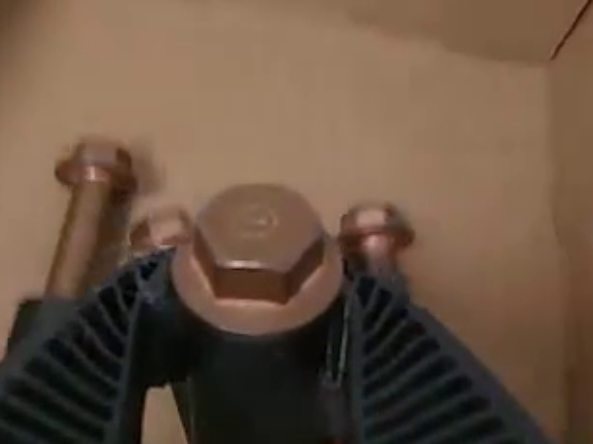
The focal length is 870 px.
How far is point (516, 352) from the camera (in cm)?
23.3
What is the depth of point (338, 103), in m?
0.268
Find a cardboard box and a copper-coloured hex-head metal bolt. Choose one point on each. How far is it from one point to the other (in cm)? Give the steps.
Cardboard box: at (348, 24), depth ≈ 28.2 cm
Copper-coloured hex-head metal bolt: at (373, 232), depth ≈ 22.6 cm
Offset in the image plane ≈ 6.1 cm
Depth offset = 28.2 − 22.6 = 5.6 cm
Total distance = √(offset in the image plane² + depth offset²) = √(6.1² + 5.6²) = 8.3 cm
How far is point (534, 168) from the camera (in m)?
0.269
